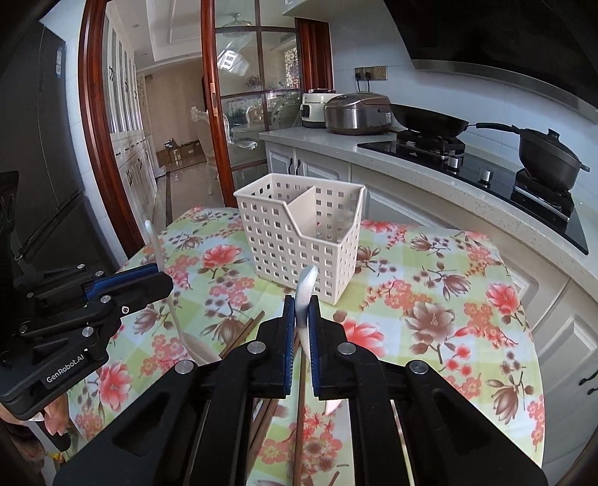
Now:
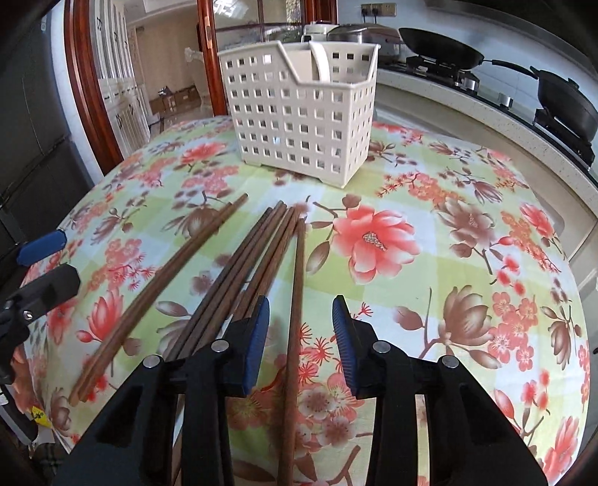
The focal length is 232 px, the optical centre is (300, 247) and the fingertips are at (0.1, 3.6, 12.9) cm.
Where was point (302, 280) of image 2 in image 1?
[305, 378]
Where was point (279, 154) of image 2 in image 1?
[286, 277]
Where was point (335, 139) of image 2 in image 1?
[327, 276]
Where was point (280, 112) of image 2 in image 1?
[287, 251]
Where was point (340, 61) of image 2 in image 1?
[332, 197]
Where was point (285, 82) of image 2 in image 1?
[290, 233]
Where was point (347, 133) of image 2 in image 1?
[335, 274]
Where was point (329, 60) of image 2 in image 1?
[324, 195]
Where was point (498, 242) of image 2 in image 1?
[454, 335]
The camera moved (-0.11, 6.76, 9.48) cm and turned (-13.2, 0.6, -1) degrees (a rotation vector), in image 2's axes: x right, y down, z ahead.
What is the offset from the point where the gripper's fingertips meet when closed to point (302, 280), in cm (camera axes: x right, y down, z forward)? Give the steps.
Same point in image 1: (305, 378)
Lens distortion: too large to triangulate
Depth ≈ 16.0 cm
Right of the camera = (x - centre x) × depth / focal length = (302 - 300) × 16.0 / 232 = 0.1 cm
Down from the camera = (y - centre y) × depth / focal length = (280 - 247) × 16.0 / 232 = 2.3 cm
From the fingertips = (right, down, depth) - fingertips = (0.1, 2.3, 16.0) - (0.1, 3.6, 12.9) = (0.0, -1.3, 3.1) cm
Would closing now pinch that exact spot? no
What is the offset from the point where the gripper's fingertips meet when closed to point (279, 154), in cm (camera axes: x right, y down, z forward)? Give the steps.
Same point in image 1: (286, 277)
Lens distortion: too large to triangulate
Depth ≈ 23.9 cm
Right of the camera ≈ -2.4 cm
Down from the camera ≈ -10.2 cm
From the fingertips = (right, down, depth) - fingertips = (-2.4, -10.2, 23.9) - (0.1, 3.6, 12.9) = (-2.5, -13.8, 11.0) cm
Would closing now pinch that exact spot? no
